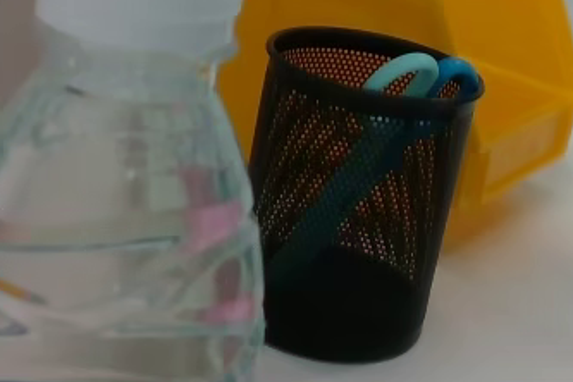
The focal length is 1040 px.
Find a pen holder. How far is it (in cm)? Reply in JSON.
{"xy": [351, 167], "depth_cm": 36.4}
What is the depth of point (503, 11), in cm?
57.5
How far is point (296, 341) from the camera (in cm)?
37.9
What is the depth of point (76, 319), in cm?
16.0
